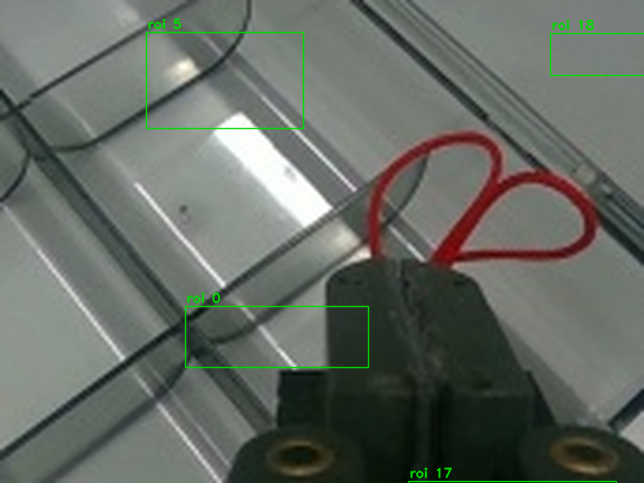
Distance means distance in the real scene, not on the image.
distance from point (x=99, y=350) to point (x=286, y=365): 39 millimetres
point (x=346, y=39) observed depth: 204 millimetres
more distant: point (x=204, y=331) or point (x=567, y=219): point (x=567, y=219)
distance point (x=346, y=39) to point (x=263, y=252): 61 millimetres
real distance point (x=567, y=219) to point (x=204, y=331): 86 millimetres
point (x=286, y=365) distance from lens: 166 millimetres
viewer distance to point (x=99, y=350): 168 millimetres
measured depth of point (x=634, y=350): 172 millimetres
